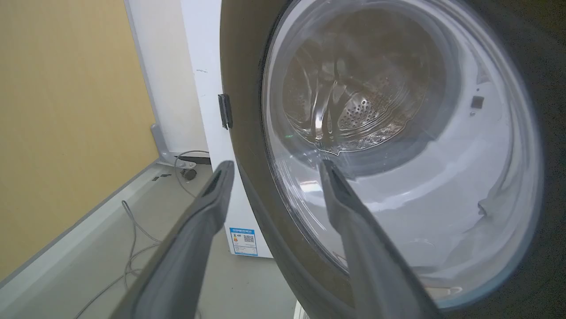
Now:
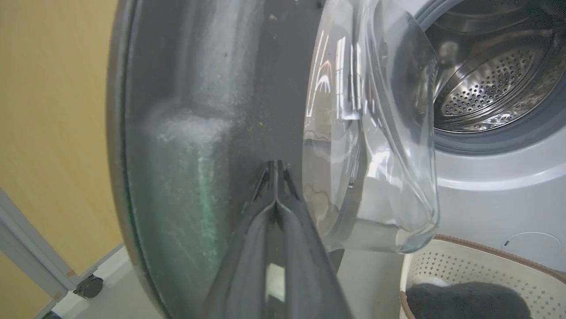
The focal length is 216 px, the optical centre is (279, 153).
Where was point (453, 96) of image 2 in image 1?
[346, 111]
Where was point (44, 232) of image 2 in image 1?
out of view
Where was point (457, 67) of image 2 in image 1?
[345, 86]
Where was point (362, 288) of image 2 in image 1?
out of view
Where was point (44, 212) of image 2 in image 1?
out of view
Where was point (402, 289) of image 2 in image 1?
out of view
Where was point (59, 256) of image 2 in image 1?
out of view
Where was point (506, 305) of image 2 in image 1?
out of view
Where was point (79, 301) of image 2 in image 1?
out of view
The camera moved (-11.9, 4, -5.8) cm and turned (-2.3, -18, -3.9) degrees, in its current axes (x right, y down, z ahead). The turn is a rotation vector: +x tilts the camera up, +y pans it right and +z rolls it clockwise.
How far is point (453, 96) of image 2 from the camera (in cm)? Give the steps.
In image 1: (346, 111)
Lens distortion: too large to triangulate
Estimated depth: about 70.4 cm
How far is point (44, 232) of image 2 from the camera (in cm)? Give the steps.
In image 1: out of view, so can't triangulate
Estimated depth: about 43.1 cm
